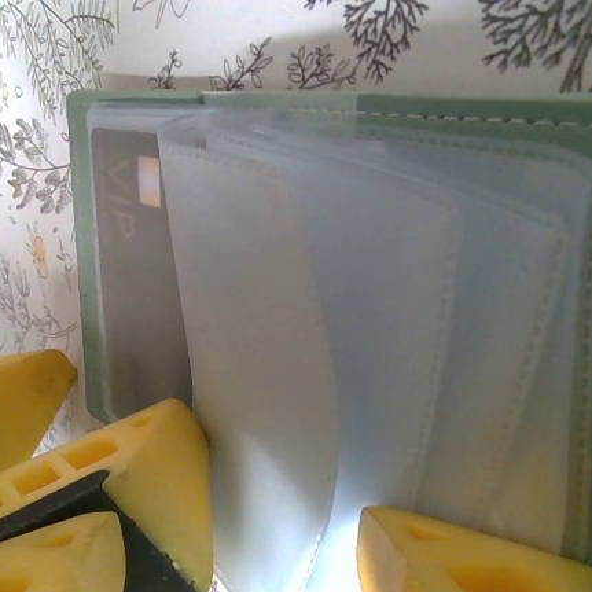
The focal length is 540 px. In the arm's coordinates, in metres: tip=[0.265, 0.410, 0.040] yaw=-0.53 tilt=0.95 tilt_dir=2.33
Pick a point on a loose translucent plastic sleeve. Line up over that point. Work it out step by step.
Loose translucent plastic sleeve: at (258, 453)
Spot straight below the gripper: (320, 498)
Gap right in the image ≈ -0.016 m
Gap up in the image ≈ 0.004 m
Image right, in the arm's axes = (cos(yaw), sin(yaw)) = (cos(-0.53), sin(-0.53)) = (0.863, -0.506)
Image up, in the arm's axes = (-sin(yaw), cos(yaw)) = (0.506, 0.863)
Move = gap right × image right + gap up × image up = -0.016 × (0.863, -0.506) + 0.004 × (0.506, 0.863) = (-0.012, 0.012) m
Goal = tip + move = (0.265, 0.410) + (-0.012, 0.012) = (0.253, 0.422) m
Distance to move = √((-0.012)² + 0.012²) = 0.017 m
Already lined up (within 0.02 m)? 0.017 < 0.02, so yes
